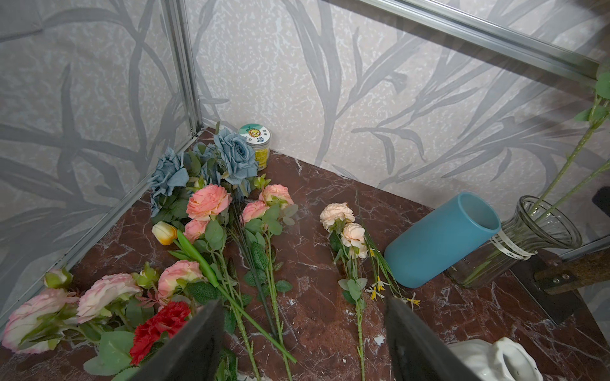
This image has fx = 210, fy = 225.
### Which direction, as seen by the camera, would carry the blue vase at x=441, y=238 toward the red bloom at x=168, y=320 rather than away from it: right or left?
Left.

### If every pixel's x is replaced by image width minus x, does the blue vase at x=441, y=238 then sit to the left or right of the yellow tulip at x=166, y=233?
Left.

